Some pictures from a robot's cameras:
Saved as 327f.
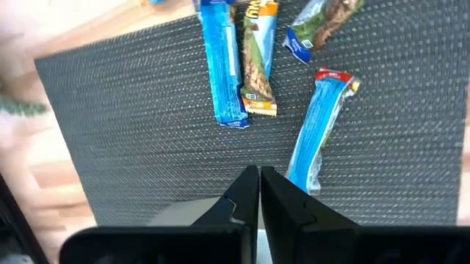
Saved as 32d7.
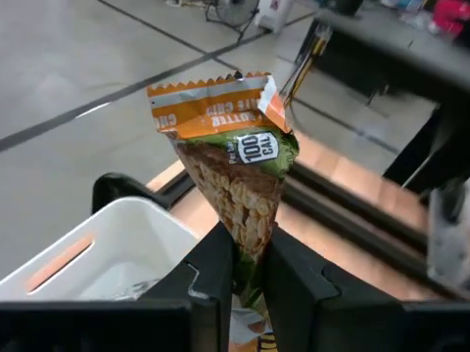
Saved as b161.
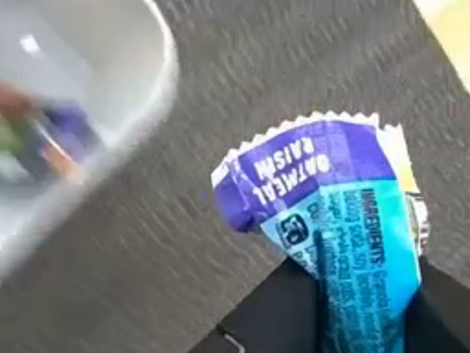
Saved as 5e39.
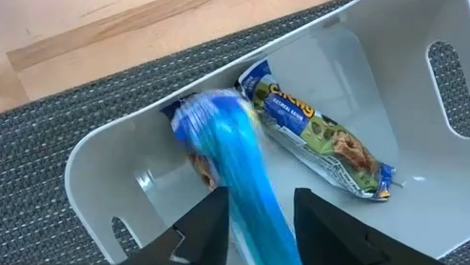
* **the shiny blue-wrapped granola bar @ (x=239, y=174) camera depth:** 133 mm
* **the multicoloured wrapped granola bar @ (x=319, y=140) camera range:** 193 mm
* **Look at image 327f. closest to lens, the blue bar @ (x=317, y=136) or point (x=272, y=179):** point (x=272, y=179)
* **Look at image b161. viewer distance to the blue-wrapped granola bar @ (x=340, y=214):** 84 mm
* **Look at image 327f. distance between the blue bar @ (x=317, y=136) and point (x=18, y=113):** 439 mm
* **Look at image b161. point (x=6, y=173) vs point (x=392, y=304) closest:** point (x=392, y=304)
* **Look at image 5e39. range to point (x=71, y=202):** 115 mm
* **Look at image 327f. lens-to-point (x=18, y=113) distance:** 365 mm
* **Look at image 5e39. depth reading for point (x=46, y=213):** 193 mm
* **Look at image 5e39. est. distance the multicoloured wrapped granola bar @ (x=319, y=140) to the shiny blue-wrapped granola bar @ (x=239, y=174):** 80 mm
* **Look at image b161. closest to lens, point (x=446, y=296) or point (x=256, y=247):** point (x=446, y=296)
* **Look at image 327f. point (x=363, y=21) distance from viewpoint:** 205 mm
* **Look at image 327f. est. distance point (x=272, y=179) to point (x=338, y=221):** 32 mm
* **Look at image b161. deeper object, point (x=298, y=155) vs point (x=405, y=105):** point (x=405, y=105)
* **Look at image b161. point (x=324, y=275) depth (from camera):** 86 mm
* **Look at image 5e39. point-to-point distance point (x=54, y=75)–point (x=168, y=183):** 95 mm
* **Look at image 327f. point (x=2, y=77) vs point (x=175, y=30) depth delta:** 96 mm
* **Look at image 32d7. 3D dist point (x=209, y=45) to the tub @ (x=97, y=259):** 2935 mm
